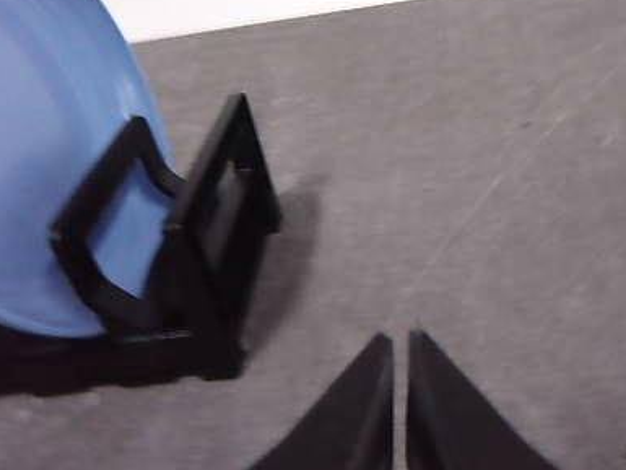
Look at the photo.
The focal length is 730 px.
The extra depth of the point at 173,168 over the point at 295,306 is 10.1 centimetres.
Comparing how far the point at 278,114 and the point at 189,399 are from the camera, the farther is the point at 278,114.
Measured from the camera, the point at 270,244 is 39.2 centimetres away.
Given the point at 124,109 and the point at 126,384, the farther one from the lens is the point at 124,109.
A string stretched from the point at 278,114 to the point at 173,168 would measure 10.6 centimetres.
